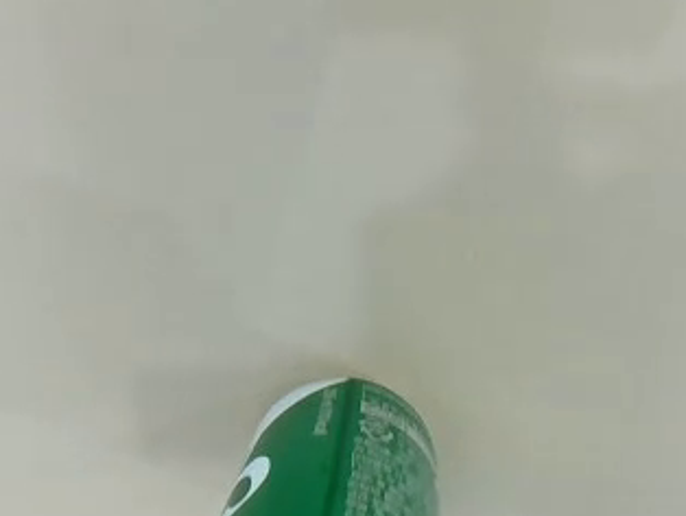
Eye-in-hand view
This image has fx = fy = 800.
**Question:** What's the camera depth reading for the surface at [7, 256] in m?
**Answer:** 0.224m

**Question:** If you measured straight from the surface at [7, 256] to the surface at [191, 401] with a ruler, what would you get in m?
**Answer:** 0.071m

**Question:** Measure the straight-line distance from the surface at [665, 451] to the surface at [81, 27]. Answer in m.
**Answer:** 0.187m

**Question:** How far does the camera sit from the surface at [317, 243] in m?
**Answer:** 0.198m

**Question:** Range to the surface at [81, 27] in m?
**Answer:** 0.201m

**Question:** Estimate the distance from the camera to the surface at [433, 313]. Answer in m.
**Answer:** 0.195m

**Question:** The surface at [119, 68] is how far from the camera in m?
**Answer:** 0.201m

